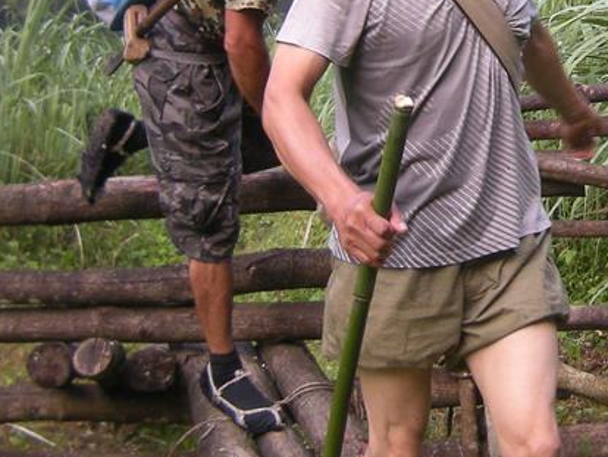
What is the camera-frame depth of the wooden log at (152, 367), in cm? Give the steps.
Opposite edges: (122, 370), (177, 370)
Physical size parallel to the image plane: about 15.8 cm
Apparent size = 177 - 122 = 55 px
Focal length: about 1350 px
Distance from the camera = focal length * physical size / apparent size = 1350 * 15.8 / 55 = 387.8 cm
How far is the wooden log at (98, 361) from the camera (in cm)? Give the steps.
Opposite edges: (71, 361), (125, 361)
Physical size parallel to the image plane: about 15.1 cm
Apparent size = 125 - 71 = 54 px
Distance from the camera = focal length * physical size / apparent size = 1350 * 15.1 / 54 = 377.5 cm
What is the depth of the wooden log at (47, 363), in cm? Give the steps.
Opposite edges: (26, 367), (73, 367)
Physical size parallel to the image plane: about 13.6 cm
Apparent size = 73 - 26 = 47 px
Distance from the camera = focal length * physical size / apparent size = 1350 * 13.6 / 47 = 390.6 cm
